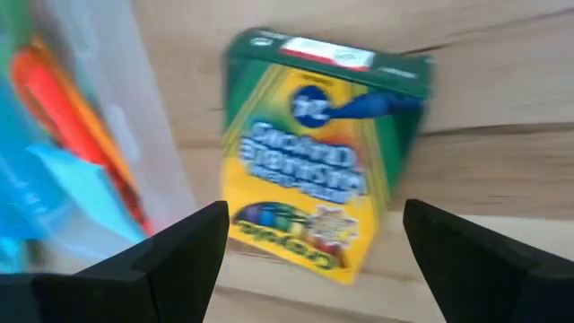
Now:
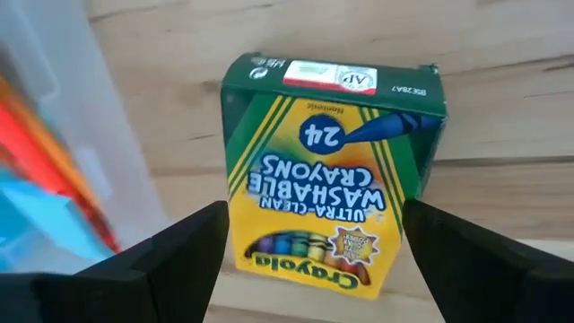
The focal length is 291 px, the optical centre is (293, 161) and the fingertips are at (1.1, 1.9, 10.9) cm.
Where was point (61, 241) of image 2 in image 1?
[92, 214]
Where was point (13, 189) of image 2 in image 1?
[53, 159]
